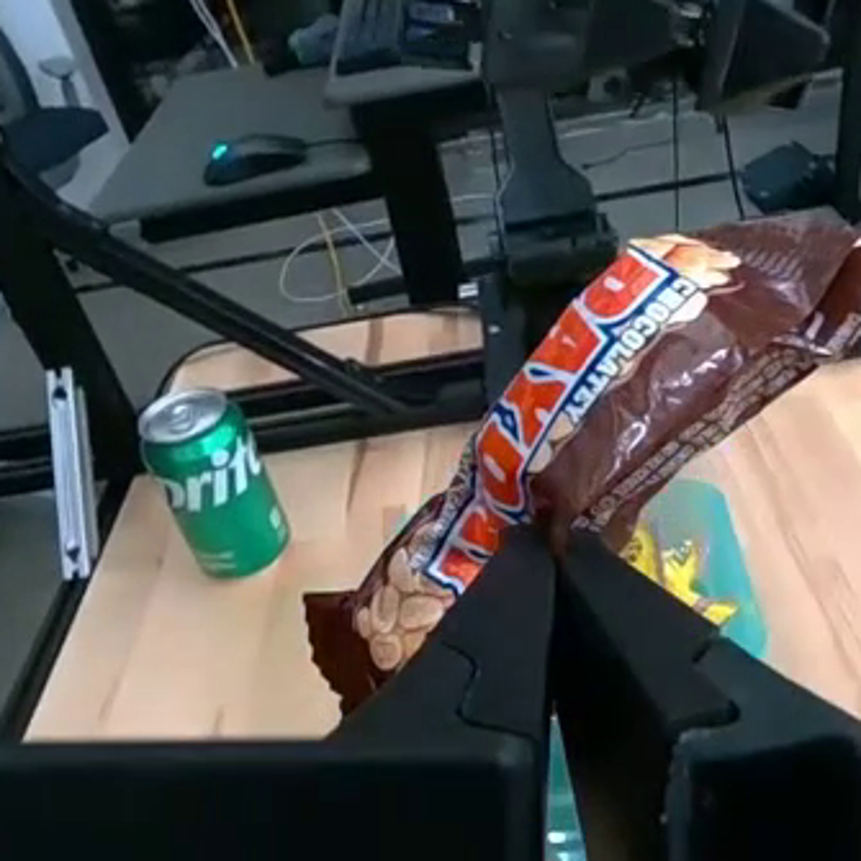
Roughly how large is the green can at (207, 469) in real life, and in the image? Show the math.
Real span ≈ 13.0 cm
Endpoints: (170, 393), (258, 570)
Apparent span = √((258 - 170)² + (570 - 393)²) = 198 px
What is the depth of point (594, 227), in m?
0.579
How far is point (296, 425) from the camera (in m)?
0.674
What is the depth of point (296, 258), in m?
2.983
